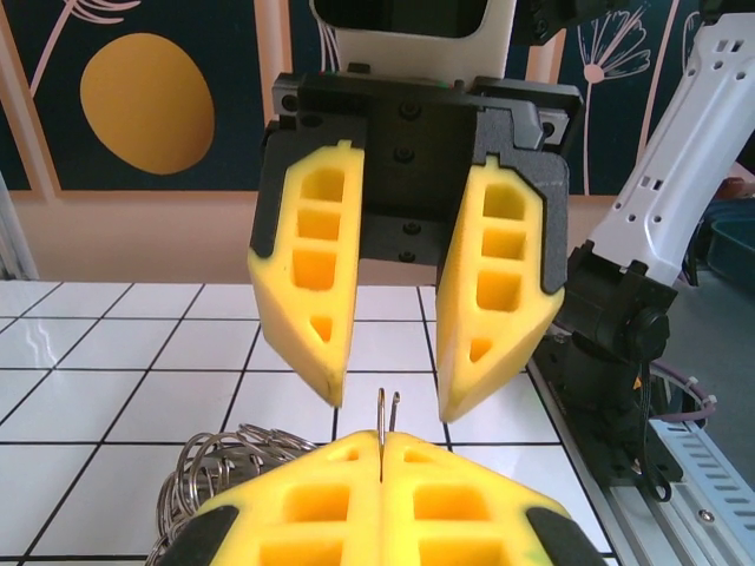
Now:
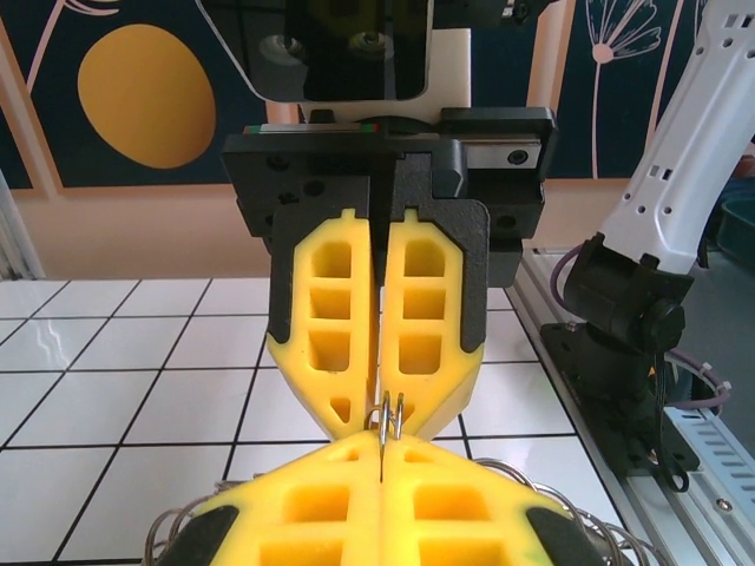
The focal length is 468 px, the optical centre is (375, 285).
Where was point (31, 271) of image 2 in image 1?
[25, 272]
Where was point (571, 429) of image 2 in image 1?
[556, 439]
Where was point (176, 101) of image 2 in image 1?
[176, 109]
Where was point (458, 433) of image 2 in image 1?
[444, 440]
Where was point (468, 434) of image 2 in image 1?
[455, 441]
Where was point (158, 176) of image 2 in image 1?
[156, 181]
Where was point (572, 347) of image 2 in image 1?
[560, 358]
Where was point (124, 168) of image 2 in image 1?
[123, 172]
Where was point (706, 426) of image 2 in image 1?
[690, 438]
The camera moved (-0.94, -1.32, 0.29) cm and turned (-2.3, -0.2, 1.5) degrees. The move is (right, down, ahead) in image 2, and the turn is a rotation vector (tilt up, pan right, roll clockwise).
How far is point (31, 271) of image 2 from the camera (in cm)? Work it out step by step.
Match in image 1: (25, 272)
Lens distortion: small
With the camera's turn undone = (25, 272) rotated by (2.3, 0.2, -1.5) degrees = (27, 262)
Parallax in y = 262 − 271 = -9 px, too small to triangulate
Estimated depth ≈ 71.7 cm
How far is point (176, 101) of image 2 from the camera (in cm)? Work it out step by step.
Match in image 1: (176, 109)
Lens distortion: small
With the camera's turn undone = (176, 109) rotated by (2.3, 0.2, -1.5) degrees = (170, 93)
Parallax in y = 93 − 101 = -8 px, too small to triangulate
Estimated depth ≈ 61.8 cm
